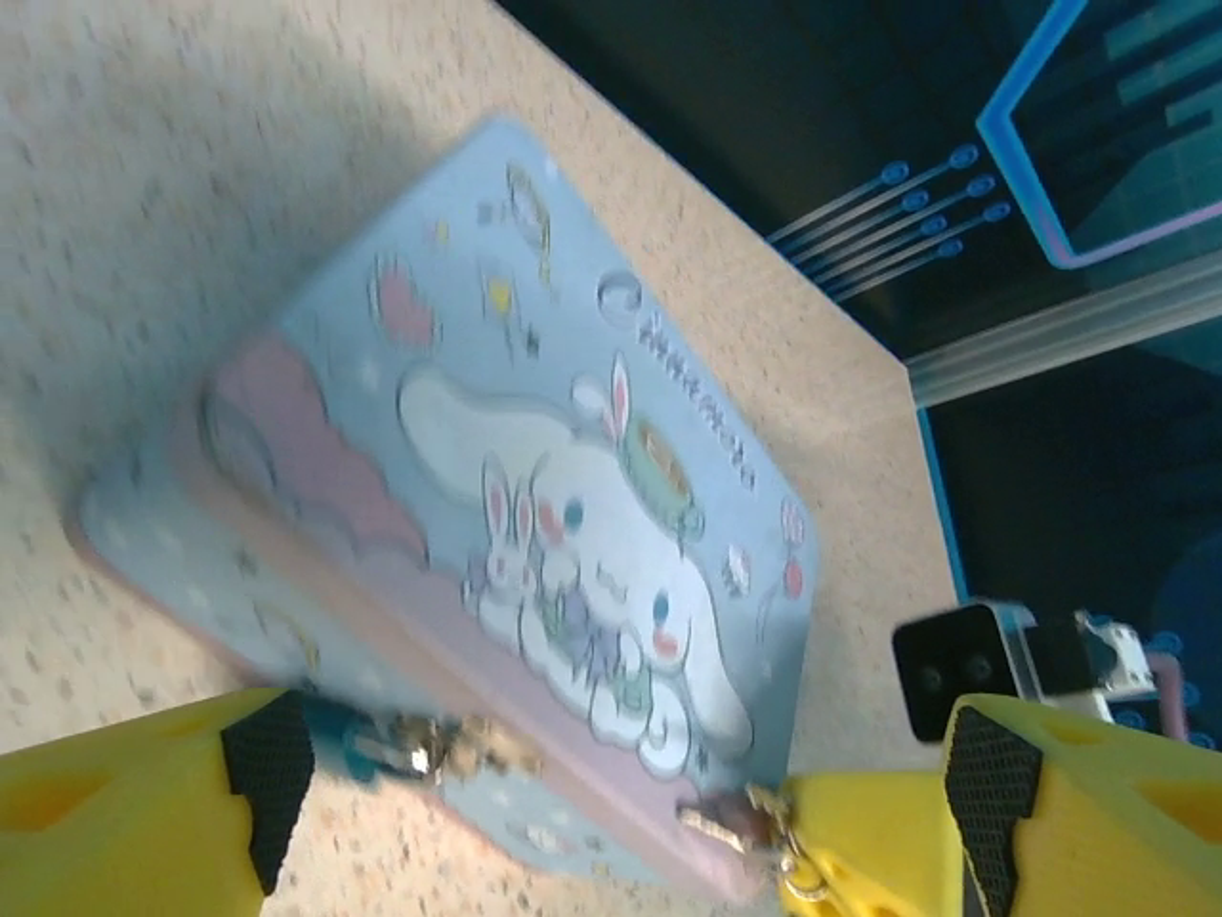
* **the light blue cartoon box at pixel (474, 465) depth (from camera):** 14.6 centimetres
